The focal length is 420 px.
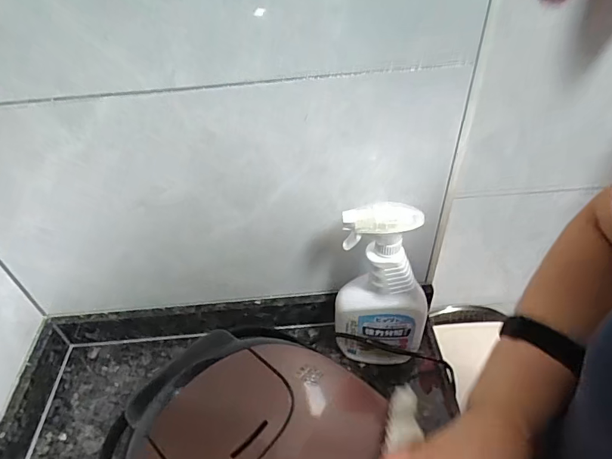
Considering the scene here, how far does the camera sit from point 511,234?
953 mm

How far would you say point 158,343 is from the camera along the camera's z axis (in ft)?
2.181

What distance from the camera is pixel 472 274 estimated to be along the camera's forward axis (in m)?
1.078

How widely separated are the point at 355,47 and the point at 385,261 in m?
0.239

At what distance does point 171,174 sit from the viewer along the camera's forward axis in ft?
1.550

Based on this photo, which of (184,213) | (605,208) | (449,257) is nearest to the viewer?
(605,208)

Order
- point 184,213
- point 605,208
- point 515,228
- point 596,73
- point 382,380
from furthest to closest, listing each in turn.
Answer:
point 515,228, point 596,73, point 382,380, point 184,213, point 605,208

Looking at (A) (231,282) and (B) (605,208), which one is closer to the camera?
(B) (605,208)

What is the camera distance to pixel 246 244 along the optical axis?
1.842 ft

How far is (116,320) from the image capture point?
0.631m

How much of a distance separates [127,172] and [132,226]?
0.278 ft

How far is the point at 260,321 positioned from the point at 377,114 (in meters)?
0.372

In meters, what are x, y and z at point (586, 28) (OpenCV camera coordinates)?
(0.420, -0.302, 0.625)

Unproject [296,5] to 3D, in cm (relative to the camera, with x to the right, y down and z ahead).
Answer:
(-0.8, -19.9, 37.0)

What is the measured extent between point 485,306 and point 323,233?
0.788m

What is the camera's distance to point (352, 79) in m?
0.408

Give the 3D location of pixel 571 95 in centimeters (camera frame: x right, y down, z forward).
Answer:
(45.6, -23.1, 71.6)

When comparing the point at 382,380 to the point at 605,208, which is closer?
the point at 605,208

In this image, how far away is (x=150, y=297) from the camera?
0.620 m

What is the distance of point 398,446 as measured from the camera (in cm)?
34.9

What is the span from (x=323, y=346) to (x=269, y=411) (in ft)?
0.602

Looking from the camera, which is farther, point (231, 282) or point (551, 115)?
point (551, 115)

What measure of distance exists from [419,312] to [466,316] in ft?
2.129
